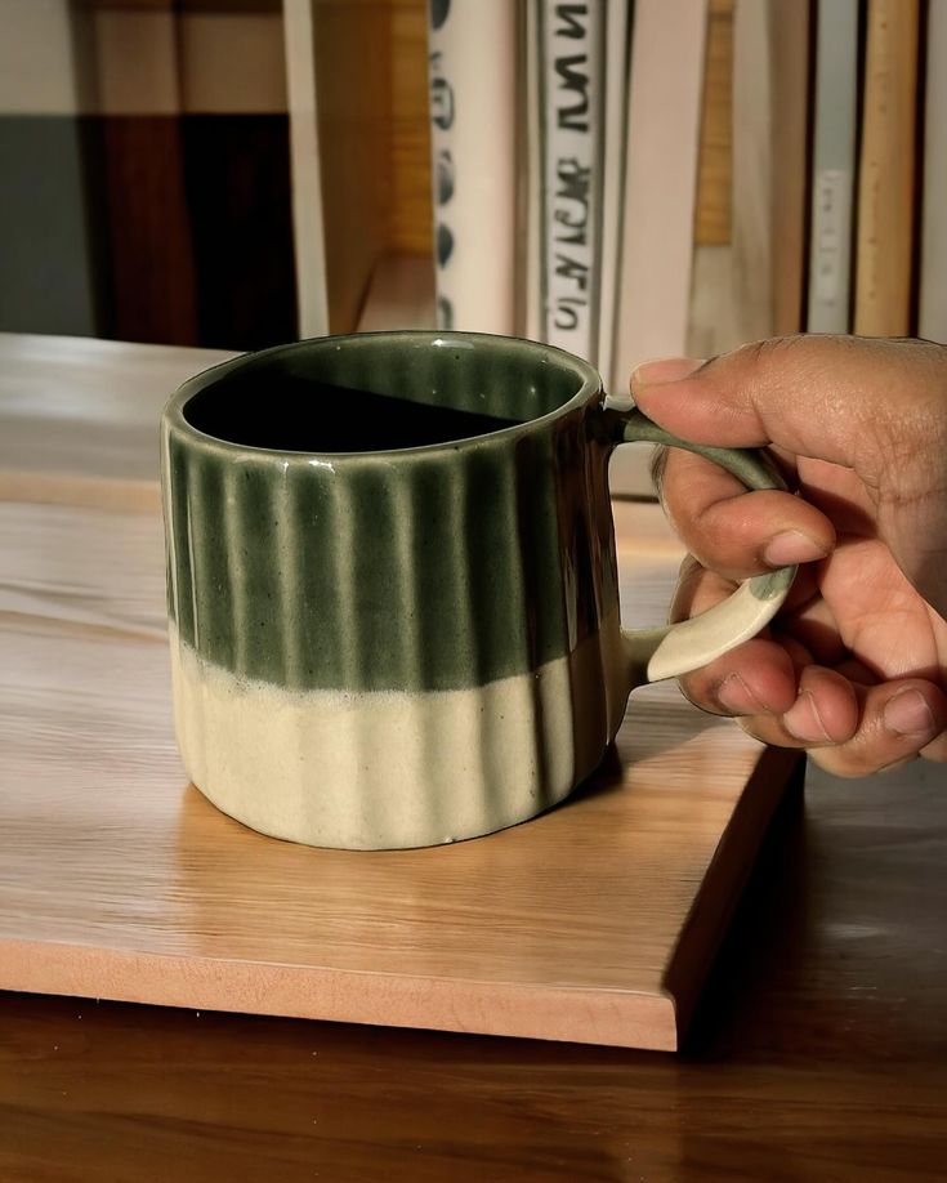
Work out how far the mug handle is from the camera's viewpoint. Measure in inches. A rough figure will do. Leave out the unit. -> 19
How far does the ceramic mug lie from the point of view of this shot, in inches? A rough figure will do. Leave out the unit. -> 18
how wide the ceramic mug is, in inches? A rough figure will do. Leave out the unit. -> 4
